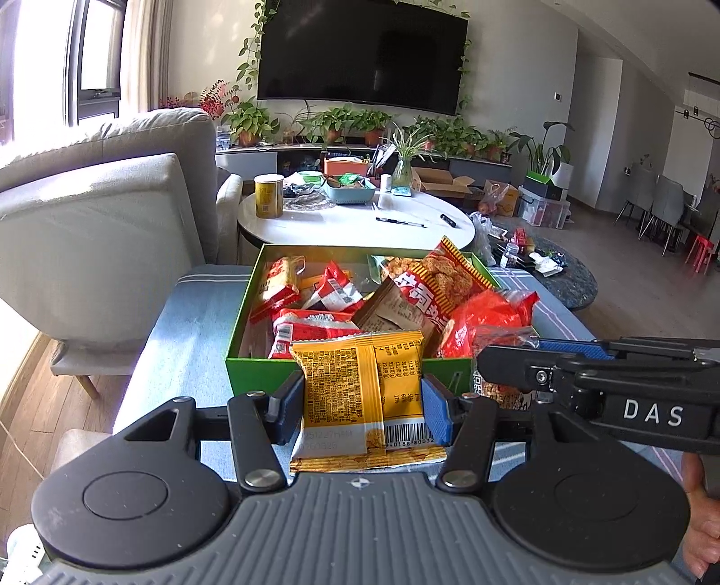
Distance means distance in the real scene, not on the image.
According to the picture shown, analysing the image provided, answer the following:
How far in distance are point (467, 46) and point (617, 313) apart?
2.341 m

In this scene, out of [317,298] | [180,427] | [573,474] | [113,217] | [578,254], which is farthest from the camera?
[578,254]

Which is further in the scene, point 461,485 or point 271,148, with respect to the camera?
point 271,148

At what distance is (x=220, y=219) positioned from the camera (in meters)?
0.757

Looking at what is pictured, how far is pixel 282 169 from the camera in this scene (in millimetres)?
2249

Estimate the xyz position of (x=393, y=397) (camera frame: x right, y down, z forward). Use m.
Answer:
(0.014, 0.040, 0.137)

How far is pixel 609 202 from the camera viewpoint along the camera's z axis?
3.420 metres

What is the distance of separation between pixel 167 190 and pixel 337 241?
0.489 meters

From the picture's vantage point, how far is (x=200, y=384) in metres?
0.289

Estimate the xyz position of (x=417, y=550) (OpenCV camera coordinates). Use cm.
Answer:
(0.9, 3.9, 4.2)

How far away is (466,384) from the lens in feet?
0.874

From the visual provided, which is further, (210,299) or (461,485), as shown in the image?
(210,299)

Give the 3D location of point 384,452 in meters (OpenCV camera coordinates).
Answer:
(0.010, 0.063, 0.131)

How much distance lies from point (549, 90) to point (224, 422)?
3.725 metres

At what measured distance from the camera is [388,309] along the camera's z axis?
1.007ft

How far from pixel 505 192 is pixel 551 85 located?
146.3 cm

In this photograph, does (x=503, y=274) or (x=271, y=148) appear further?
(x=271, y=148)

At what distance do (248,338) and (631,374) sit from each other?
0.287m

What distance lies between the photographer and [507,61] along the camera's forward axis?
2236 millimetres

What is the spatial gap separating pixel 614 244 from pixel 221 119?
11.938 ft

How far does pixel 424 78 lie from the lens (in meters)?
2.205

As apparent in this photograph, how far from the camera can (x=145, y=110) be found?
1595mm

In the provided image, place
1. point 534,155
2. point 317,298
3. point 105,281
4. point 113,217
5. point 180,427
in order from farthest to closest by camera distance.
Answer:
1. point 534,155
2. point 105,281
3. point 113,217
4. point 317,298
5. point 180,427
